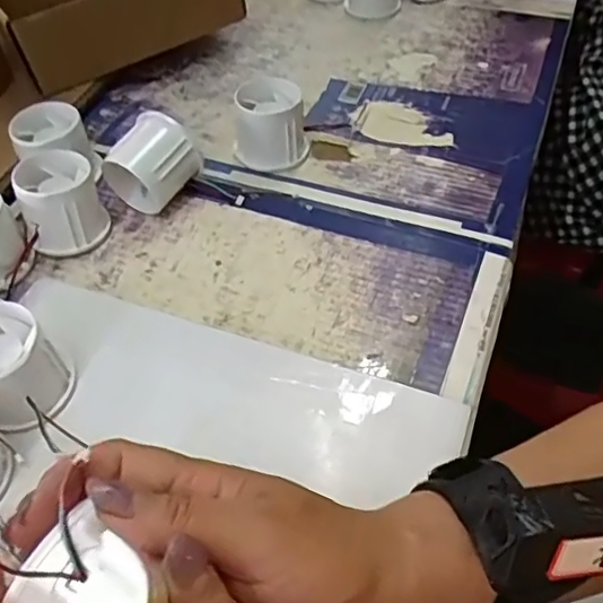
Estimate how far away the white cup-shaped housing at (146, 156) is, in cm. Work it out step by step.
Opposite edges: (184, 128), (118, 197)
Actual size ≈ 6.9 cm
Size in pixels = √((184 - 118)² + (197 - 128)²) = 95 px
Focal length ≈ 640 px
Depth = focal length · actual size / size in pixels = 640 · 6.9 / 95 = 46.5 cm
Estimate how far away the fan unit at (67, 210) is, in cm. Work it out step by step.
Opposite edges: (40, 151), (79, 254)
Actual size ≈ 7.7 cm
Size in pixels = √((79 - 40)² + (254 - 151)²) = 110 px
Depth = focal length · actual size / size in pixels = 640 · 7.7 / 110 = 44.8 cm
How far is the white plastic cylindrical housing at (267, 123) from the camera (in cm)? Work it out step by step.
Opposite edges: (271, 76), (271, 172)
Actual size ≈ 7.4 cm
Size in pixels = 172 - 76 = 96 px
Depth = focal length · actual size / size in pixels = 640 · 7.4 / 96 = 49.3 cm
